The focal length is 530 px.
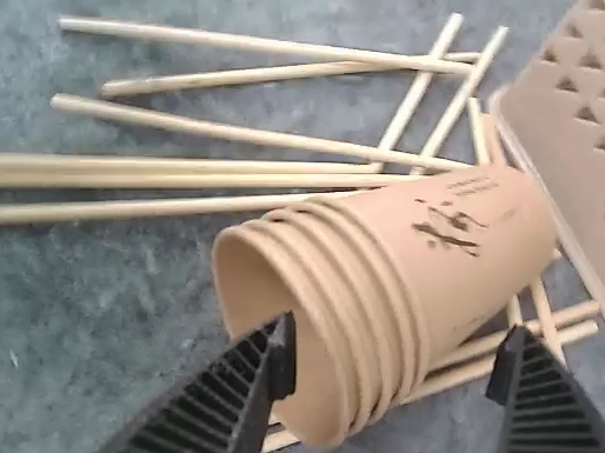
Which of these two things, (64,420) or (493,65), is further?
(493,65)

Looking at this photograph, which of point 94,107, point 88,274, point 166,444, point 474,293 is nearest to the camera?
point 166,444

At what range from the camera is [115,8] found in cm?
25.5

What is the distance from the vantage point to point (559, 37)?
0.774 feet

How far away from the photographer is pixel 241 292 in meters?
0.195

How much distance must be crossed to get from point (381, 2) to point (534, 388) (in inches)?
9.57

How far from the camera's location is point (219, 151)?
0.782 feet

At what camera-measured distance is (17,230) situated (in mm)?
210

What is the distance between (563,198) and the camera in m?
0.252

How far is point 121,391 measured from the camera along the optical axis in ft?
0.640

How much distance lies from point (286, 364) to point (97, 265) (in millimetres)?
118

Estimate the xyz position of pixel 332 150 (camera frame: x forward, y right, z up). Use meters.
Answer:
(0.248, 0.014, 0.036)

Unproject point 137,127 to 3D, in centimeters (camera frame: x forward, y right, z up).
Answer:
(23.5, -7.0, 4.2)

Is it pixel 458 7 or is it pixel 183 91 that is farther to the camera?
pixel 458 7

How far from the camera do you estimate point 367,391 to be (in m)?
0.143

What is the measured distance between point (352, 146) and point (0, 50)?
0.156 metres

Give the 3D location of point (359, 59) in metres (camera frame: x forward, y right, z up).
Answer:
(0.270, 0.029, 0.084)

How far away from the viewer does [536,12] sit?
0.313 meters

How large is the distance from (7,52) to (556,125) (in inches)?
9.68

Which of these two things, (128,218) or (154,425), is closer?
(154,425)

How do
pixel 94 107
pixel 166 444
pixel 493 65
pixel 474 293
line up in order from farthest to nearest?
pixel 493 65 → pixel 94 107 → pixel 474 293 → pixel 166 444

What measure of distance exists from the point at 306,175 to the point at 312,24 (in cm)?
8.7

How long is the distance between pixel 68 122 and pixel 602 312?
25.4cm
